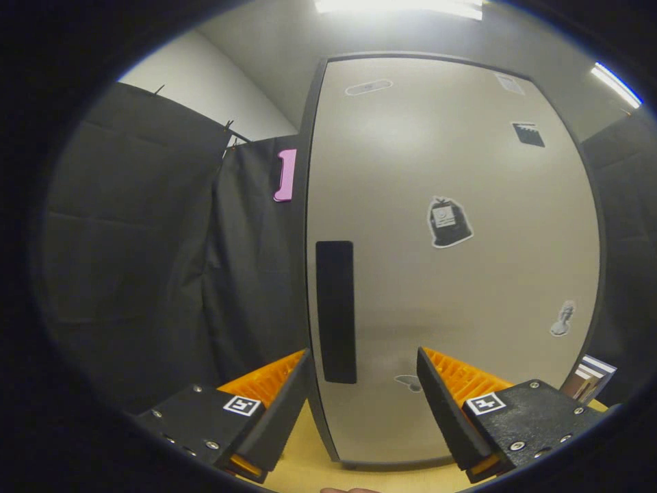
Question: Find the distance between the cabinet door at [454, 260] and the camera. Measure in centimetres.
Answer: Approximately 16.3 cm.

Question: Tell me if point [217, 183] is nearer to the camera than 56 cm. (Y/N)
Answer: N.

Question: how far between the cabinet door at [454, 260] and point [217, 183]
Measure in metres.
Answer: Approximately 1.128 m.

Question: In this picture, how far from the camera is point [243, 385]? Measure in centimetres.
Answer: Approximately 8.9 cm.

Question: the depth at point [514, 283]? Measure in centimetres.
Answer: Approximately 14.6 cm.

